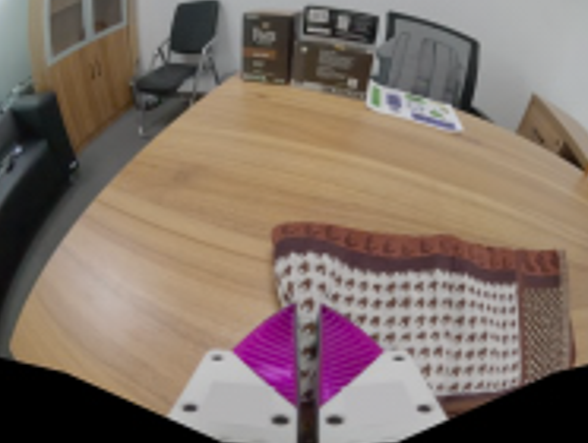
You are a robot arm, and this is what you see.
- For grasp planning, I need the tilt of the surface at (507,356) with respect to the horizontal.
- 8 degrees
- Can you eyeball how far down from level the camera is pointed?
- 51 degrees
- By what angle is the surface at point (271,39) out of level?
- 89 degrees
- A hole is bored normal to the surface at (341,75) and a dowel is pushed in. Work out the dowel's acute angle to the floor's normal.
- 86 degrees
